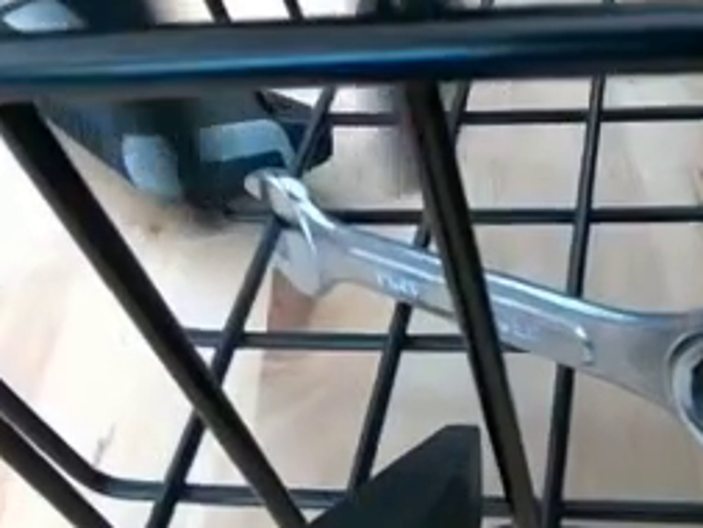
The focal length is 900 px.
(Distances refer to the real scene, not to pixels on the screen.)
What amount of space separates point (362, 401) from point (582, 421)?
4.5 cm

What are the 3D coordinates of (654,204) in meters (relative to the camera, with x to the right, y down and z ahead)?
(0.075, -0.015, 0.213)

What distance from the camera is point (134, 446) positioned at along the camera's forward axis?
0.622 feet

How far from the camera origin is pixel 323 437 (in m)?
0.183

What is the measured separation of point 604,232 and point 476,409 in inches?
2.27

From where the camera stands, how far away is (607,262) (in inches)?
7.93

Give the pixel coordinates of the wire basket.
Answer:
[501, 51]

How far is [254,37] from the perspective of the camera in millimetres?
51

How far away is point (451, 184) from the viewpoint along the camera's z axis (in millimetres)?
61

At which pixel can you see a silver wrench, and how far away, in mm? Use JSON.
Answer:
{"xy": [551, 329], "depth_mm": 116}

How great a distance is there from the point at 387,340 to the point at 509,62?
0.125 meters

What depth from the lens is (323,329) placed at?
202 millimetres

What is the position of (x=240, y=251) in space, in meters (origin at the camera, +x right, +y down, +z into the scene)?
(-0.024, -0.003, 0.222)

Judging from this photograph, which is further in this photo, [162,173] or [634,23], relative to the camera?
[162,173]

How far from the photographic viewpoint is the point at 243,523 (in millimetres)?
173

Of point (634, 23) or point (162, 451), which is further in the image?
point (162, 451)

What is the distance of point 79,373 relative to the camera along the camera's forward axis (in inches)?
8.05

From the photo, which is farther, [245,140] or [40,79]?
[245,140]

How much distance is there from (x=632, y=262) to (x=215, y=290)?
0.095 meters
